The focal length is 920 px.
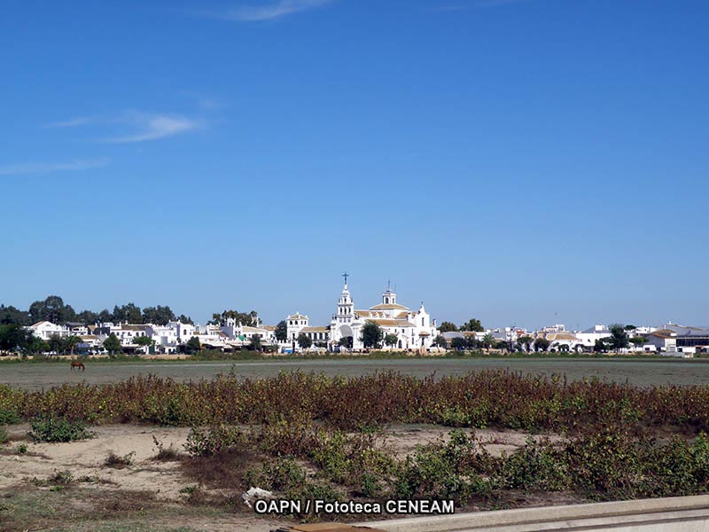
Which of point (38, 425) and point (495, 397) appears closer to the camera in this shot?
point (38, 425)

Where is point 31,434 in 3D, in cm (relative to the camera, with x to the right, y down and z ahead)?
(-619, 323, 1759)

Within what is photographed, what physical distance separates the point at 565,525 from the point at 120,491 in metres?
7.27

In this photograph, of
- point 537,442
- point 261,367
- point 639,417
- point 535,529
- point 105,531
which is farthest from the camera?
point 261,367

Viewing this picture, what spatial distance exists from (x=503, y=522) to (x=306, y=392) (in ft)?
44.1

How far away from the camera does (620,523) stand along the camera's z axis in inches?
340

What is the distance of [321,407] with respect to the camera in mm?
20516

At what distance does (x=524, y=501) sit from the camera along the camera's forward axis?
43.2ft

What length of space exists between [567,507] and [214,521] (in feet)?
15.6

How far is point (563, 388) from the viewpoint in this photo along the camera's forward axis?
81.4ft

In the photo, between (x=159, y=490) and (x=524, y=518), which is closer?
(x=524, y=518)

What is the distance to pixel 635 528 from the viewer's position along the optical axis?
8695 mm

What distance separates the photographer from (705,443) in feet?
49.1

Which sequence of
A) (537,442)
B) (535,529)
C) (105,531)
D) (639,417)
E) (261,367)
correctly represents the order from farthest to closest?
(261,367) > (639,417) > (537,442) > (105,531) > (535,529)

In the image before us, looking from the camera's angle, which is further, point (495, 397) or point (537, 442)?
point (495, 397)

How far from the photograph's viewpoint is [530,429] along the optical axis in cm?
2011

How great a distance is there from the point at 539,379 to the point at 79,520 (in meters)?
16.8

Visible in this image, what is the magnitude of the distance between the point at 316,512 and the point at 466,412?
9.44m

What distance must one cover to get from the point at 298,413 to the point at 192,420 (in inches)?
115

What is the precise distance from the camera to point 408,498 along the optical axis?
41.7 ft

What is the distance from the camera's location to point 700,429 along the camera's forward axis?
2180cm

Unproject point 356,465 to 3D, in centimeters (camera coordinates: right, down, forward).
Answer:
(3, 306, 1410)

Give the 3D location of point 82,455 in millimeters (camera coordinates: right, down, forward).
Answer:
(-4821, 3358, 16297)
